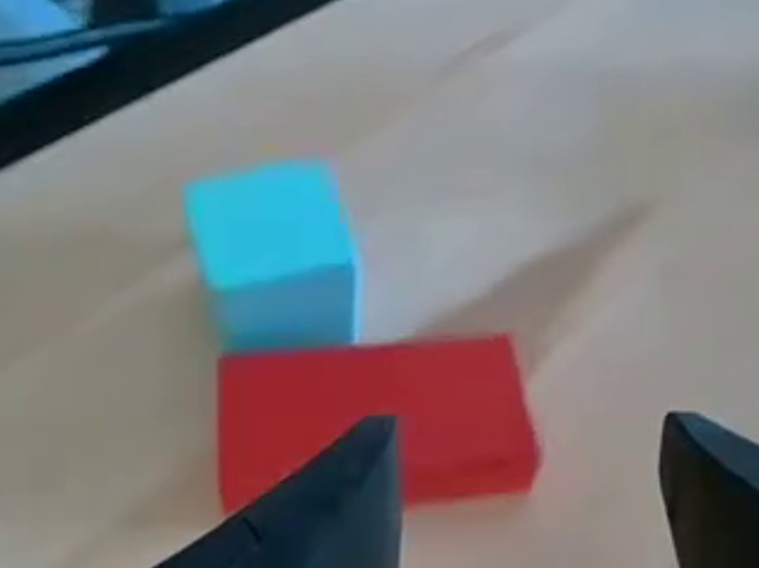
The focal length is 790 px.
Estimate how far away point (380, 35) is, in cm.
24.8
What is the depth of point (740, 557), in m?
0.081
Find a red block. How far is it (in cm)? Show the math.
Pixel: (296, 395)
Edge pixels: (222, 435), (528, 415)
Size in pixels = sqrt((528 - 222)**2 + (435 - 415)**2) = 307 px
Physical size ~ 5.9 cm
Depth = focal length * physical size / size in pixels = 790 * 5.9 / 307 = 15.2 cm
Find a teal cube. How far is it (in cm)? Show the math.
Pixel: (264, 213)
Edge pixels: (257, 170), (296, 347)
Size in pixels = sqrt((296 - 257)**2 + (347 - 170)**2) = 181 px
Physical size ~ 3.7 cm
Depth = focal length * physical size / size in pixels = 790 * 3.7 / 181 = 16.1 cm
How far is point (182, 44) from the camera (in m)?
0.232
